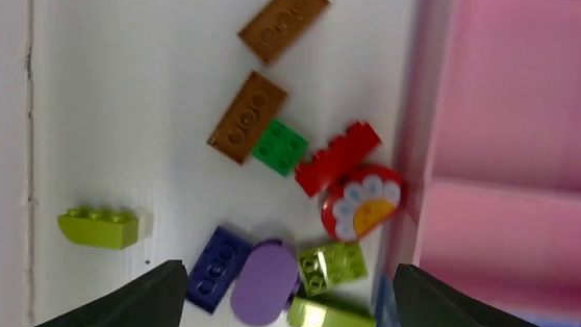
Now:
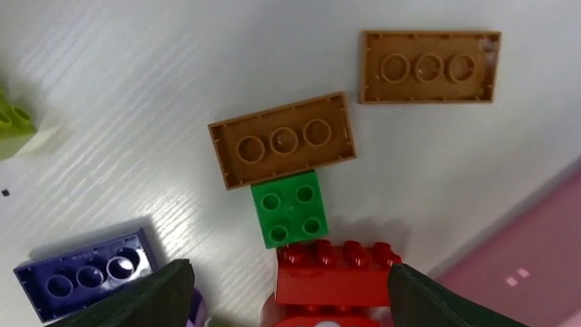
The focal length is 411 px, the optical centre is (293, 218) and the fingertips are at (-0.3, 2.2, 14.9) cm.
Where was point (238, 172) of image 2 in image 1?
[239, 152]
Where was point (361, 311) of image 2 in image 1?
[361, 165]
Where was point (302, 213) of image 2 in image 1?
[284, 143]
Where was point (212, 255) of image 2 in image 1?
[267, 212]
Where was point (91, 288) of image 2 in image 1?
[221, 276]
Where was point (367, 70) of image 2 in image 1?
[255, 49]
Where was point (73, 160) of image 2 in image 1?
[161, 225]
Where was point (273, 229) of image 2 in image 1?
[277, 163]
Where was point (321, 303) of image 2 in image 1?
[335, 178]
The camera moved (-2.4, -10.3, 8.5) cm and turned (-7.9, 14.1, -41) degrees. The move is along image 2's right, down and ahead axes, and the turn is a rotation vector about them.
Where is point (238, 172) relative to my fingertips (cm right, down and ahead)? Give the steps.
In image 1: (239, 152)
Lens distortion: small
Without the rotation = (239, 152) rotated by (7.9, -14.1, 41) degrees = (219, 34)
Shift in y = 34 - 172 = -138 px
Pixels from centre = 34 - 218 = -184 px
Depth = (focal length * move down - pixels from centre * move ahead) / shift = (411 * (-10.3) - (-184) * 8.5) / (-138) = (-4233.3 - (-1564)) / (-138) = -2669.3 / (-138) = 19.3 cm
Right of the camera = (x - centre x) * depth / focal length = (238 - 293) * 19.3 / 411 = -2.6 cm
Down from the camera = (y - centre y) * depth / focal length = (172 - 218) * 19.3 / 411 = -2.2 cm
From the fingertips = (right, down, depth) - fingertips = (-2.6, -2.2, 19.3) - (-0.3, 2.2, 14.9) = (-2.3, -4.4, 4.4) cm
Between the fingers? no
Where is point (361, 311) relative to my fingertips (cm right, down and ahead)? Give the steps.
In image 1: (361, 165)
Lens distortion: small
Without the rotation = (361, 165) rotated by (7.9, -14.1, 41) degrees = (305, 136)
Shift in y = 136 - 311 = -175 px
Pixels from centre = 136 - 218 = -82 px
Depth = (focal length * move down - pixels from centre * move ahead) / shift = (411 * (-10.3) - (-82) * 8.5) / (-175) = (-4233.3 - (-697)) / (-175) = -3536.3 / (-175) = 20.2 cm
Right of the camera = (x - centre x) * depth / focal length = (361 - 293) * 20.2 / 411 = 3.3 cm
Down from the camera = (y - centre y) * depth / focal length = (311 - 218) * 20.2 / 411 = 4.6 cm
From the fingertips = (right, down, depth) - fingertips = (3.3, 4.6, 20.2) - (-0.3, 2.2, 14.9) = (3.6, 2.4, 5.3) cm
Between the fingers? no
